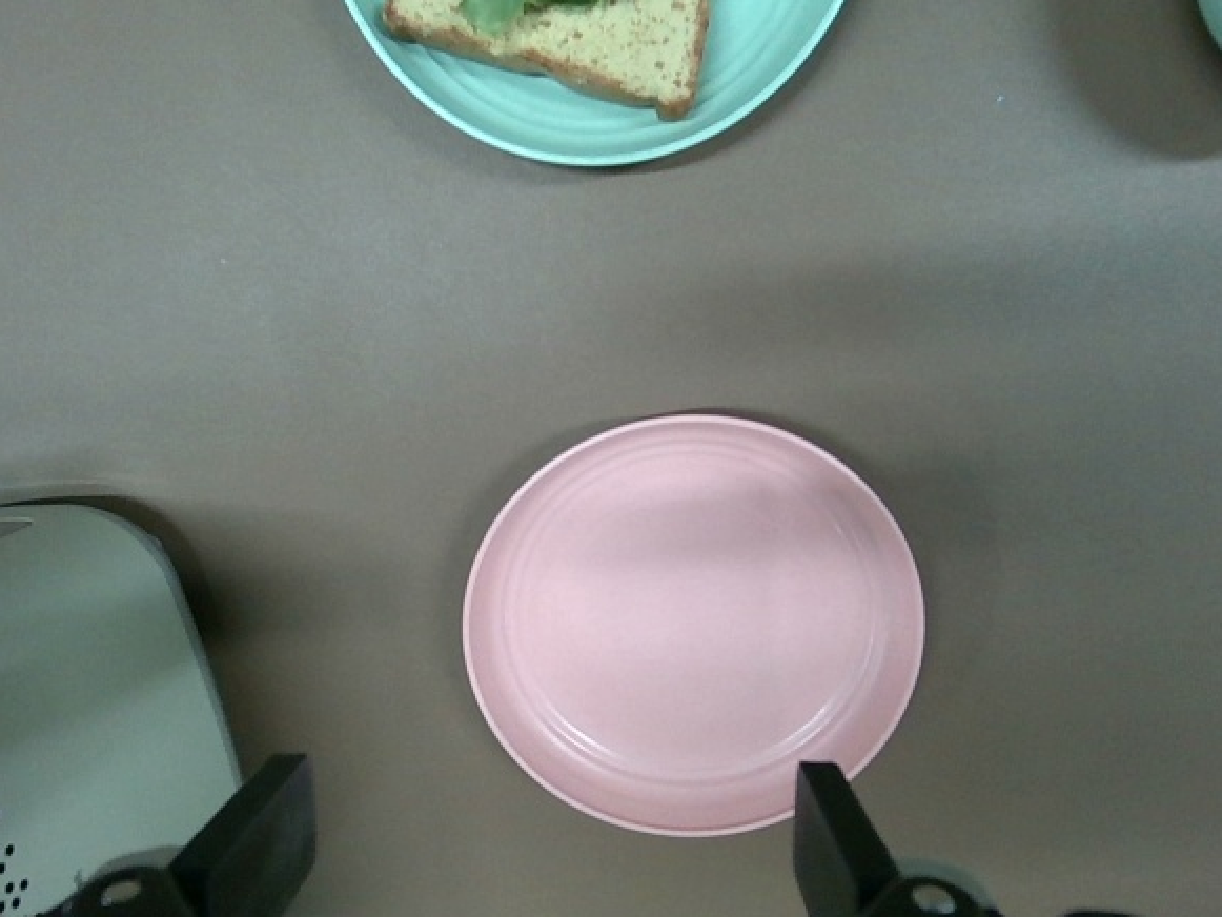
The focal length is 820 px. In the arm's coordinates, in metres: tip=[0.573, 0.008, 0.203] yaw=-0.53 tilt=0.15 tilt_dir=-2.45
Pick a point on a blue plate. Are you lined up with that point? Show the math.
Blue plate: pixel (766, 26)
Spot straight below the gripper: (608, 532)
Gap right in the image ≈ 0.064 m
Gap up in the image ≈ 0.199 m
Image right, in the arm's axes = (cos(yaw), sin(yaw)) = (cos(-0.53), sin(-0.53)) = (0.863, -0.506)
Image up, in the arm's axes = (-sin(yaw), cos(yaw)) = (0.506, 0.863)
Move = gap right * image right + gap up * image up = 0.064 * (0.863, -0.506) + 0.199 * (0.506, 0.863) = (0.156, 0.139) m
Target = tip + move = (0.573, 0.008) + (0.156, 0.139) = (0.729, 0.147) m
Length of the move = sqrt(0.156^2 + 0.139^2) = 0.209 m
Lined up (within 0.02 m)? 0.209 >= 0.02, so no
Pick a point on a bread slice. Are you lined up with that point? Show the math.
Bread slice: pixel (632, 47)
Spot straight below the gripper: (608, 532)
Gap right in the image ≈ 0.014 m
Gap up in the image ≈ 0.190 m
Image right, in the arm's axes = (cos(yaw), sin(yaw)) = (cos(-0.53), sin(-0.53)) = (0.863, -0.506)
Image up, in the arm's axes = (-sin(yaw), cos(yaw)) = (0.506, 0.863)
Move = gap right * image right + gap up * image up = 0.014 * (0.863, -0.506) + 0.190 * (0.506, 0.863) = (0.108, 0.157) m
Target = tip + move = (0.573, 0.008) + (0.108, 0.157) = (0.681, 0.165) m
Length of the move = sqrt(0.108^2 + 0.157^2) = 0.191 m
Lined up (within 0.02 m)? 0.191 >= 0.02, so no
